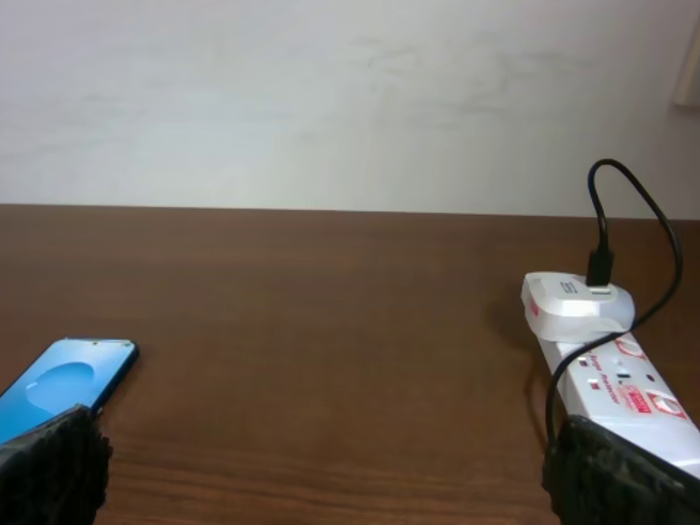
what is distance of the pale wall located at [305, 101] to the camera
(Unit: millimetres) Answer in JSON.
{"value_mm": 569}
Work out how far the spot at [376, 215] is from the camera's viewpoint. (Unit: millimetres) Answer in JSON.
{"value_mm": 623}
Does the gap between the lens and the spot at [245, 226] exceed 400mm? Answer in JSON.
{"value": true}
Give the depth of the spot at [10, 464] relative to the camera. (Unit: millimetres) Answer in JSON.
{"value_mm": 67}
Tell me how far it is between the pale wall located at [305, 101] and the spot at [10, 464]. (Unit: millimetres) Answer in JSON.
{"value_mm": 550}
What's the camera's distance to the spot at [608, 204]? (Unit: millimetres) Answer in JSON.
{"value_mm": 610}
